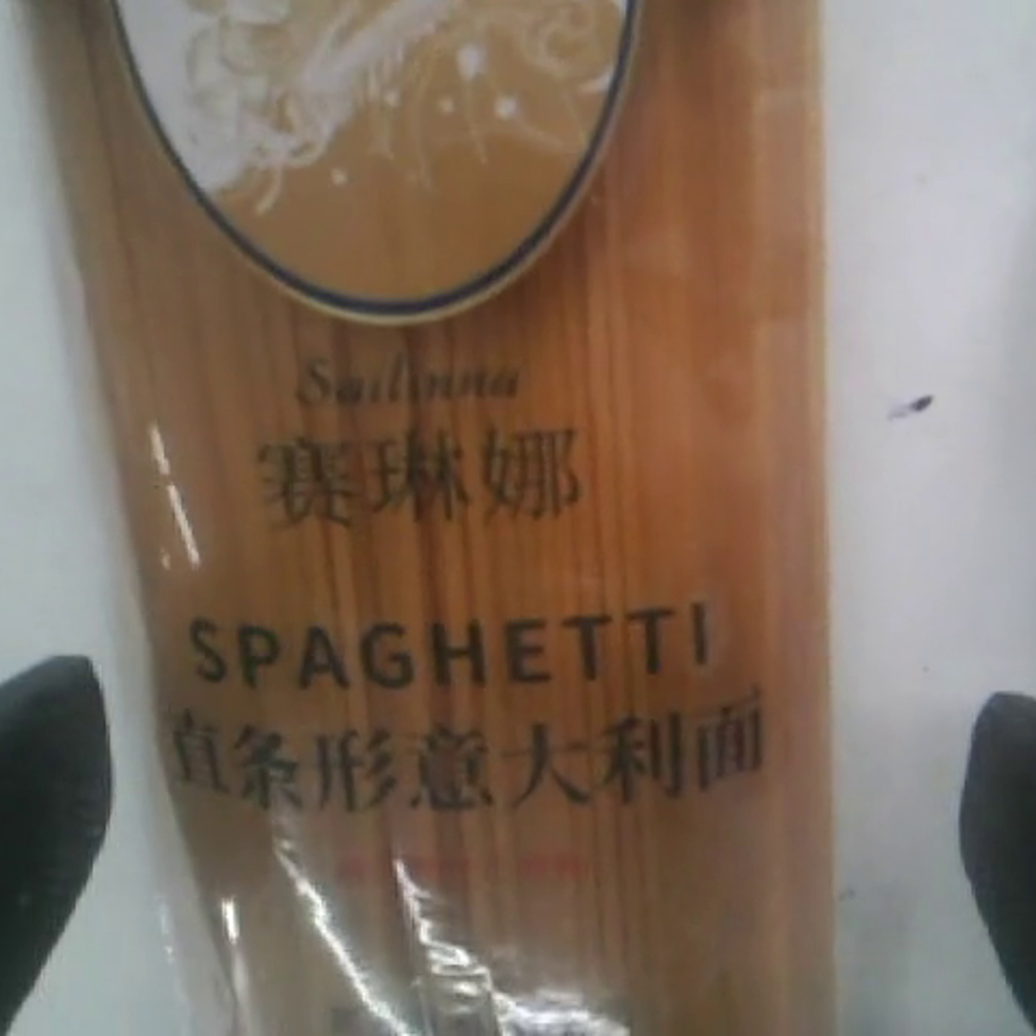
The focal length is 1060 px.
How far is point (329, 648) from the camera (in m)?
0.117
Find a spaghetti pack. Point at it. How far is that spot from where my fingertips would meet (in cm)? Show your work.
Where the fingertips would meet: pixel (543, 754), depth: about 12.0 cm
Spaghetti pack: pixel (488, 538), depth: about 11.2 cm
Forward = object depth - fingertip depth = 11.2 - 12.0 = -0.8 cm
Right of the fingertips: about -0.6 cm
Down from the fingertips: about -2.5 cm
Total distance = sqrt(forward^2 + right^2 + down^2) = sqrt((-0.8)^2 + (-0.6)^2 + (-2.5)^2) = 2.7 cm
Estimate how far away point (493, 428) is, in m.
0.110
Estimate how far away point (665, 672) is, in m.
0.117
